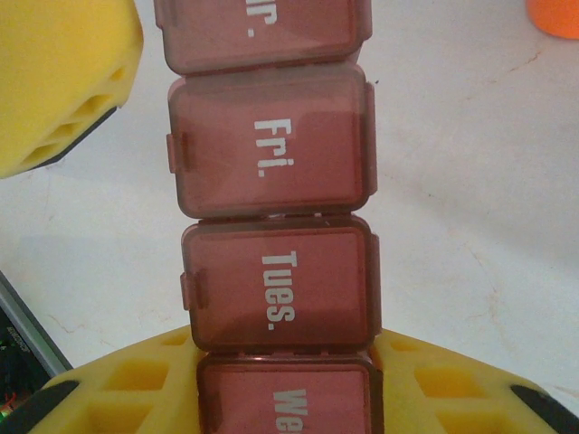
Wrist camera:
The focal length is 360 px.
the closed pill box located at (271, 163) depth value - 0.07 m.
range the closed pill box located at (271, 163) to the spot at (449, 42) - 0.17 m.
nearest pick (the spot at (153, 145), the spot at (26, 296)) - The spot at (153, 145).
